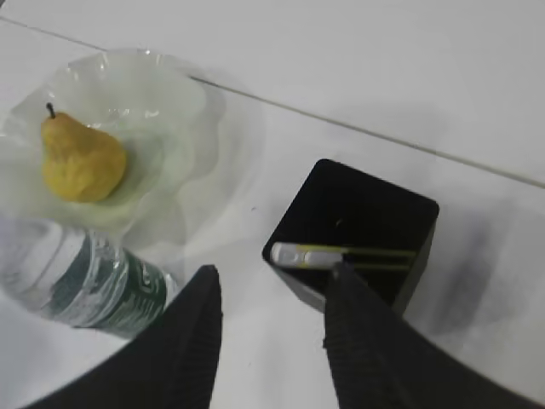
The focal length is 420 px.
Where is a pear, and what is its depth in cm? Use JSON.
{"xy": [81, 158], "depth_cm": 37.4}
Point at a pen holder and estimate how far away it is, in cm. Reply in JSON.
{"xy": [358, 213], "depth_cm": 24.2}
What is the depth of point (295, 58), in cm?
44.4
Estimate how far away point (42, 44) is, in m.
0.578
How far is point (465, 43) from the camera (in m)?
0.394
